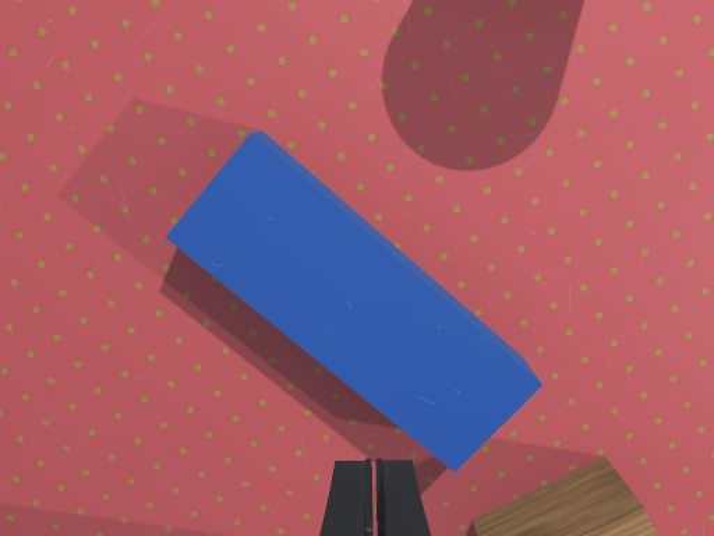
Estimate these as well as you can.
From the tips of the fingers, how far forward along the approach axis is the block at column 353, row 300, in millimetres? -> ~142 millimetres.
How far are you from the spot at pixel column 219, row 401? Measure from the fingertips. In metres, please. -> ~0.200 metres.
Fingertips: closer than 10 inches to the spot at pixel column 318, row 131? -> Yep.
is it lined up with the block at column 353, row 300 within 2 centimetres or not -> Yep.
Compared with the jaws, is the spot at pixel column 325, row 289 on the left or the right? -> Left.
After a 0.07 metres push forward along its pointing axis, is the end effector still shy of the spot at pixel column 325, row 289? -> Yep.
